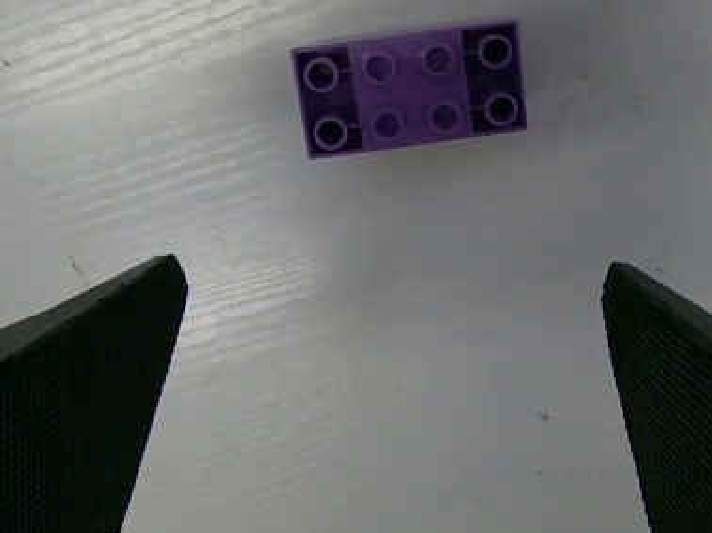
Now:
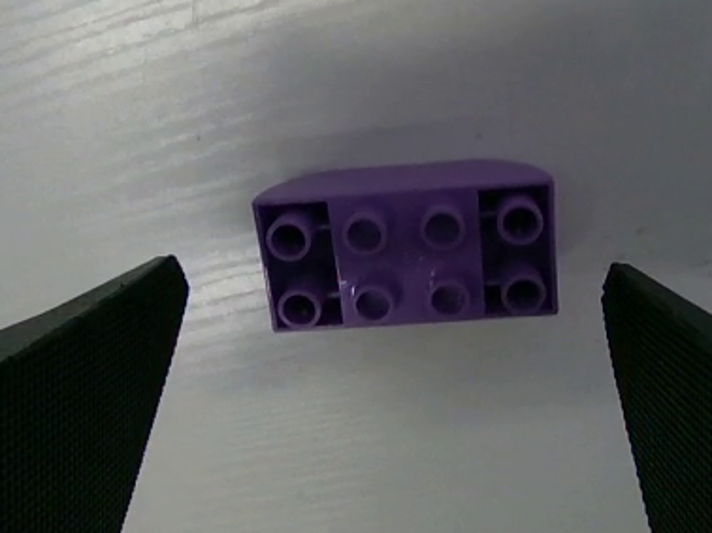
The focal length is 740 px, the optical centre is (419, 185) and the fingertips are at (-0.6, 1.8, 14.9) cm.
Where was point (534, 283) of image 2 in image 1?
[508, 100]
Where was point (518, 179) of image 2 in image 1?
[491, 22]
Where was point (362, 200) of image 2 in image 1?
[375, 42]
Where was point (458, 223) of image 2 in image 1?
[449, 53]
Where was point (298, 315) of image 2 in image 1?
[329, 140]
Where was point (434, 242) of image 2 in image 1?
[431, 70]
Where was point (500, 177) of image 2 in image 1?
[477, 21]
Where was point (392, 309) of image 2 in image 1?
[402, 128]
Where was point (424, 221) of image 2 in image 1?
[423, 54]
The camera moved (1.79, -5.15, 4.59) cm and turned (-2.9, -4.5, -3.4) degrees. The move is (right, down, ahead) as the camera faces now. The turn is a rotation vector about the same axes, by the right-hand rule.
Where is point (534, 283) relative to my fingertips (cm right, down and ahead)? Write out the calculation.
Same point in image 1: (508, 100)
Lens distortion: small
Corrected for the turn = (508, 100) rotated by (2.9, 4.5, 3.4) degrees = (575, 68)
Parallax in y = 68 - 283 = -215 px
Pixels from centre = 68 - 185 = -117 px
Depth = (focal length * move down - pixels from centre * move ahead) / parallax = (740 * (-5.15) - (-117) * 4.59) / (-215) = (-3811 - (-537.03)) / (-215) = -3273.97 / (-215) = 15.2 cm
Right of the camera = (x - centre x) * depth / focal length = (534 - 419) * 15.2 / 740 = 2.4 cm
Down from the camera = (y - centre y) * depth / focal length = (283 - 185) * 15.2 / 740 = 2.0 cm
From the fingertips = (right, down, depth) - fingertips = (2.4, 2.0, 15.2) - (-0.6, 1.8, 14.9) = (3.0, 0.2, 0.3) cm
If I closed now, would that point be between the fingertips? maybe
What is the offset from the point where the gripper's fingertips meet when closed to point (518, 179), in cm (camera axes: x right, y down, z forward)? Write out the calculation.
Same point in image 1: (491, 22)
Lens distortion: small
Corrected for the turn = (491, 22) rotated by (2.9, 4.5, 3.4) degrees = (562, -13)
Parallax in y = -13 - 179 = -192 px
Pixels from centre = -13 - 185 = -198 px
Depth = (focal length * move down - pixels from centre * move ahead) / parallax = (740 * (-5.15) - (-198) * 4.59) / (-192) = (-3811 - (-908.82)) / (-192) = -2902.18 / (-192) = 15.1 cm
Right of the camera = (x - centre x) * depth / focal length = (518 - 419) * 15.1 / 740 = 2.0 cm
Down from the camera = (y - centre y) * depth / focal length = (179 - 185) * 15.1 / 740 = -0.1 cm
From the fingertips = (right, down, depth) - fingertips = (2.0, -0.1, 15.1) - (-0.6, 1.8, 14.9) = (2.6, -1.9, 0.2) cm
If I closed now, would that point be between the fingertips? no
